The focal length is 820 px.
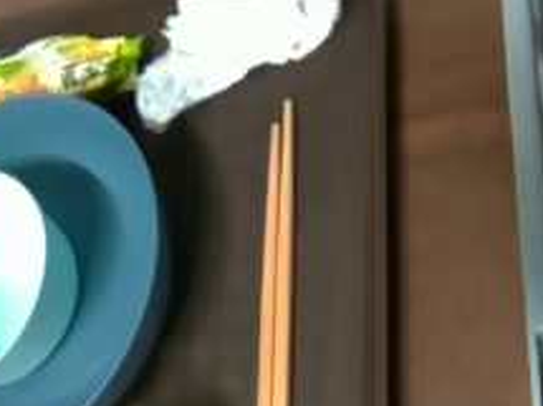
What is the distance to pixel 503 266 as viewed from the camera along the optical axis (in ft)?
1.19

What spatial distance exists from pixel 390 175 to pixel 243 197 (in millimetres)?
77

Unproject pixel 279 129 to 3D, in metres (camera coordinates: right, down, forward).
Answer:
(0.004, -0.037, 0.428)

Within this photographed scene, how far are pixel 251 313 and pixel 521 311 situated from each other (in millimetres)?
126

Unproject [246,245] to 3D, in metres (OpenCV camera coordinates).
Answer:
(-0.013, 0.022, 0.414)

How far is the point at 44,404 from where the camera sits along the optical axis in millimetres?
419

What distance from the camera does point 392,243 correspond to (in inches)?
15.26

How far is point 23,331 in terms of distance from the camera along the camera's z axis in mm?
388

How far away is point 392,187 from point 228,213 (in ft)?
0.28

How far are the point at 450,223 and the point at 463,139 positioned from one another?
4.2 cm

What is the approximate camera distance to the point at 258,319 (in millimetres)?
397

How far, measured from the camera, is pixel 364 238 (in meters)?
0.39

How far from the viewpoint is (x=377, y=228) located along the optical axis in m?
0.39

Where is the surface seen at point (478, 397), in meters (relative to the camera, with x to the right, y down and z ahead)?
(0.087, 0.082, 0.346)

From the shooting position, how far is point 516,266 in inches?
14.22

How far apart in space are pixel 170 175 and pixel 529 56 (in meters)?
0.22

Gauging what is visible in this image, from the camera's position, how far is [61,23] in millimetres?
514
